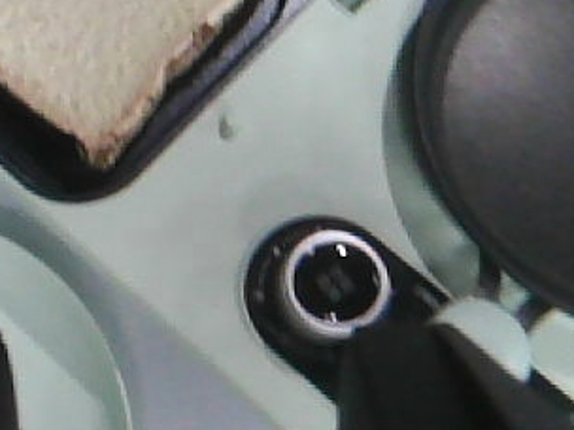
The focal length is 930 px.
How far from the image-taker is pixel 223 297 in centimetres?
29.9

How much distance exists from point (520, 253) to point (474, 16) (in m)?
0.085

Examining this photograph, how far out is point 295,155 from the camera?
1.025 ft

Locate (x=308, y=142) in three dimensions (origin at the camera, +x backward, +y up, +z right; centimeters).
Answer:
(-31.4, 2.4, 0.7)

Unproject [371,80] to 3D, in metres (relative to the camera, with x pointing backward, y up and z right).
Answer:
(-0.321, 0.046, 0.028)

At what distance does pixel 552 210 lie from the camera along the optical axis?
0.311 m

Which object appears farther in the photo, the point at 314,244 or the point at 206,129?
the point at 206,129

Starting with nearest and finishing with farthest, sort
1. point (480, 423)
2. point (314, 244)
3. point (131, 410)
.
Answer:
point (480, 423) → point (314, 244) → point (131, 410)

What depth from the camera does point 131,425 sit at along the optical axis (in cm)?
32.0

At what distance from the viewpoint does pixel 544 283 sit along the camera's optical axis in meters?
0.299

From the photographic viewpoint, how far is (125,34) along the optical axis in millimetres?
299

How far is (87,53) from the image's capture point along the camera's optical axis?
0.978ft

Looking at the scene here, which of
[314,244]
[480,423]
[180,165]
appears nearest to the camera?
[480,423]

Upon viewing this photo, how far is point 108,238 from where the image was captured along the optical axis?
11.78 inches

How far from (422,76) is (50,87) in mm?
121

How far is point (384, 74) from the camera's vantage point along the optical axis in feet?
1.057

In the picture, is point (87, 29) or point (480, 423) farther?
point (87, 29)

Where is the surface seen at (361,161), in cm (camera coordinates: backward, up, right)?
(-31.4, 1.8, 2.4)

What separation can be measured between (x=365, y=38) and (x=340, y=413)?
22.7 centimetres

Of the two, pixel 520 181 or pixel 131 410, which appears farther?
pixel 131 410

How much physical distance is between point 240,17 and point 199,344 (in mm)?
113

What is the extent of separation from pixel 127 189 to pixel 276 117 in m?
0.056

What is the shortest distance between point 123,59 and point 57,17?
2.8 cm
